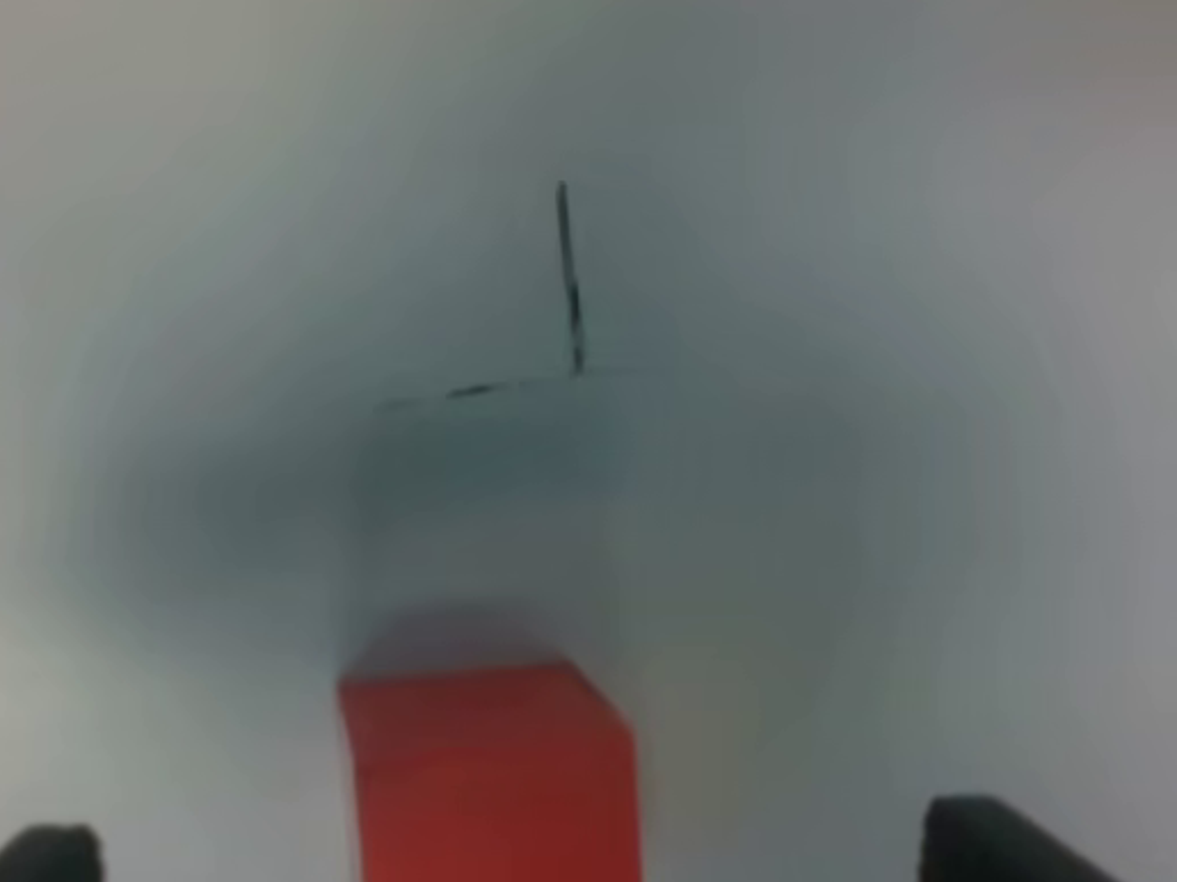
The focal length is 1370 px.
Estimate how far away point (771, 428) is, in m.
0.231
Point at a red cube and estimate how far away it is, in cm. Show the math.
Location: (499, 835)
Edges: (362, 853), (639, 825)
Apparent size = √((639 − 362)² + (853 − 825)²) = 278 px
Physical size ≈ 4.0 cm
Depth = focal length × physical size ÷ apparent size = 1370 × 4.0 ÷ 278 = 19.7 cm
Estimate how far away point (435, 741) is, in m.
0.202
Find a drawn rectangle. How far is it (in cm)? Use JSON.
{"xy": [570, 357], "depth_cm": 22.6}
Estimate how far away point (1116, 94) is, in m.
0.230
